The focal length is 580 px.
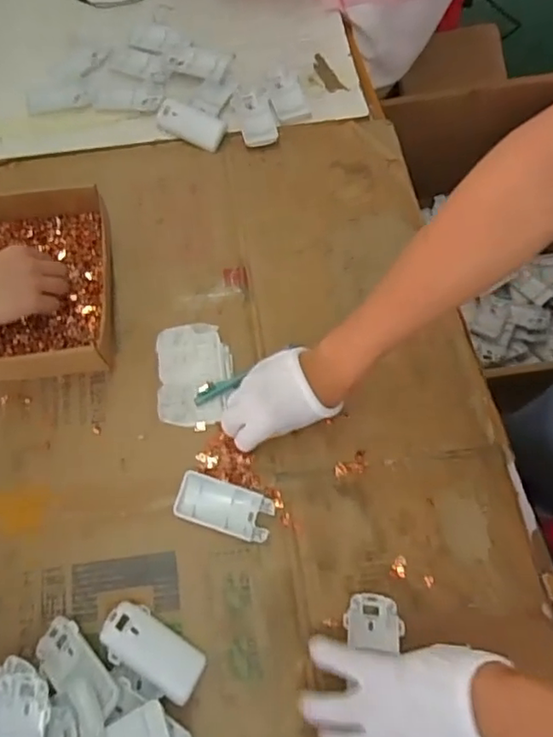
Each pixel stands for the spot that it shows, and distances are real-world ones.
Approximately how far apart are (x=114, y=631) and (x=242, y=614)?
117 mm

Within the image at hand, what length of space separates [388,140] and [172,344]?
389 millimetres

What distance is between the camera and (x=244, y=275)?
68.2 cm

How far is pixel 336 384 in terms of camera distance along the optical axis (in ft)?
1.800

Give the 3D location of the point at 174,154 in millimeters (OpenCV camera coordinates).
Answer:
(-134, -280, 725)

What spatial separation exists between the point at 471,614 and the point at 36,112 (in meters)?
0.765

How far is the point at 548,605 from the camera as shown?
593 millimetres

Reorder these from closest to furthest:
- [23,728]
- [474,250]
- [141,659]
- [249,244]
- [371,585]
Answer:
[474,250], [23,728], [141,659], [371,585], [249,244]

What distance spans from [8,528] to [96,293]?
0.260m

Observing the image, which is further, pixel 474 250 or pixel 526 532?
pixel 526 532

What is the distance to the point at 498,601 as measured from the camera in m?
0.582

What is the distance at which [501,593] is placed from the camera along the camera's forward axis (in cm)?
58.6

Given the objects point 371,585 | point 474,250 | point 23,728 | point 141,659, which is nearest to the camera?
point 474,250

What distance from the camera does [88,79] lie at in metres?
0.739

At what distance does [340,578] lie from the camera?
0.585 meters

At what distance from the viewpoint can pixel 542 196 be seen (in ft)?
1.258

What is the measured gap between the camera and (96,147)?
725 mm

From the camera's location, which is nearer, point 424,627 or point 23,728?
point 23,728

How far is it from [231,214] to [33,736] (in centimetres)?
54.8

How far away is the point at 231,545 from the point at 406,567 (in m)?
0.168

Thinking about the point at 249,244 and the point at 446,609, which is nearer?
the point at 446,609

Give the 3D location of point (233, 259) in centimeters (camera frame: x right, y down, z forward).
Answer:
(-5.3, -13.3, 68.7)

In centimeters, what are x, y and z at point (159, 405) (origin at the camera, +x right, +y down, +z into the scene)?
(-12.8, 3.8, 62.5)
